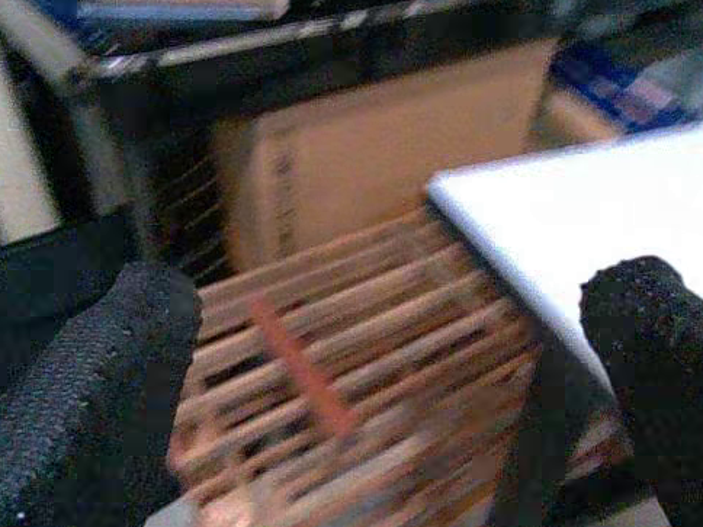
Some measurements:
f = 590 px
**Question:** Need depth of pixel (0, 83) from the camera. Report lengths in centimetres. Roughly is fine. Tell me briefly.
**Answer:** Relative to the camera, pixel (0, 83) sits at a depth of 100 centimeters.

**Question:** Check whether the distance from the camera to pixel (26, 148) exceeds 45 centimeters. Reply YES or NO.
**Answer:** YES.

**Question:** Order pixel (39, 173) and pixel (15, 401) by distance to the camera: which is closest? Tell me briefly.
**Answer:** Looking at pixel (39, 173) and pixel (15, 401), the camera sits closer to pixel (15, 401).

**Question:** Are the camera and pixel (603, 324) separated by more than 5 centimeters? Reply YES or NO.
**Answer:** YES.

